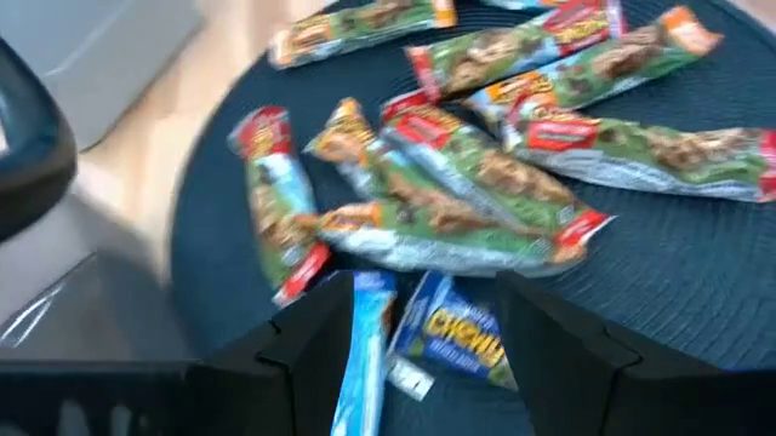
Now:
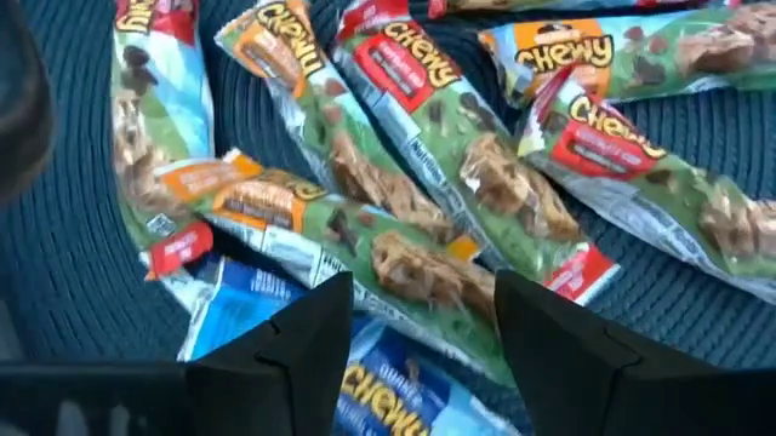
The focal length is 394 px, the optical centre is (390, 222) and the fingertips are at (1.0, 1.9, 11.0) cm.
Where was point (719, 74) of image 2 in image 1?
[633, 73]
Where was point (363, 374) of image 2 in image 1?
[445, 316]
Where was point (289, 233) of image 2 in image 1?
[373, 228]
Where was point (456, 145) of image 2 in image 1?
[472, 162]
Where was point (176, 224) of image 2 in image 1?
[302, 249]
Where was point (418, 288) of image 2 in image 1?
[461, 226]
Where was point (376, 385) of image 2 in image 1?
[456, 321]
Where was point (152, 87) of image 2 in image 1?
[274, 183]
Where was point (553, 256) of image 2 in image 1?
[557, 212]
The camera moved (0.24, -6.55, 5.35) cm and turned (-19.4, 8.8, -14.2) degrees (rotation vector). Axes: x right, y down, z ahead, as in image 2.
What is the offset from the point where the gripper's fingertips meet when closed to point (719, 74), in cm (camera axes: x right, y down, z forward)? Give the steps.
Match in image 1: (633, 73)
Lens distortion: small
Corrected for the turn = (633, 73) rotated by (19.4, -8.8, 14.2) degrees = (637, -14)
Parallax in y = -14 - 74 = -88 px
Pixels from centre = -14 - 222 = -236 px
Depth = (focal length · move down - pixels from centre · move ahead) / parallax = (394 · (-6.55) - (-236) · 5.35) / (-88) = (-2580.7 - (-1262.6)) / (-88) = -1318.1 / (-88) = 15.0 cm
Right of the camera ≈ 12.7 cm
Down from the camera ≈ -5.7 cm
From the fingertips = (right, down, depth) - fingertips = (12.7, -5.7, 15.0) - (1.0, 1.9, 11.0) = (11.7, -7.6, 4.0) cm
If I closed now, would that point be between the fingertips? no
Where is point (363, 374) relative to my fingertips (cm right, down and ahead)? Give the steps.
Match in image 1: (445, 316)
Lens distortion: small
Corrected for the turn = (445, 316) rotated by (19.4, -8.8, 14.2) degrees = (376, 184)
Parallax in y = 184 - 374 = -190 px
Pixels from centre = 184 - 222 = -38 px
Depth = (focal length · move down - pixels from centre · move ahead) / parallax = (394 · (-6.55) - (-38) · 5.35) / (-190) = (-2580.7 - (-203.3)) / (-190) = -2377.4 / (-190) = 12.5 cm
Right of the camera = (x - centre x) · depth / focal length = (363 - 390) · 12.5 / 394 = -0.9 cm
Down from the camera = (y - centre y) · depth / focal length = (374 - 222) · 12.5 / 394 = 4.8 cm
From the fingertips = (right, down, depth) - fingertips = (-0.9, 4.8, 12.5) - (1.0, 1.9, 11.0) = (-1.9, 2.9, 1.5) cm
If I closed now, would that point be between the fingertips? no
